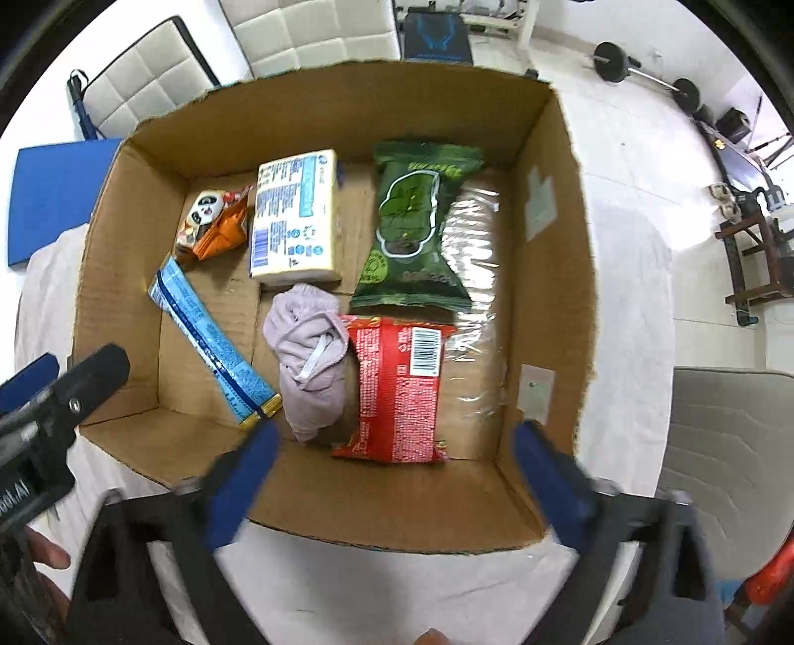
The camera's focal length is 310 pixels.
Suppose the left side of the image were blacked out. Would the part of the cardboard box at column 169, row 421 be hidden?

yes

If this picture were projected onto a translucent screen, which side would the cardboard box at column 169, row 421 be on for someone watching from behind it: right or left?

right

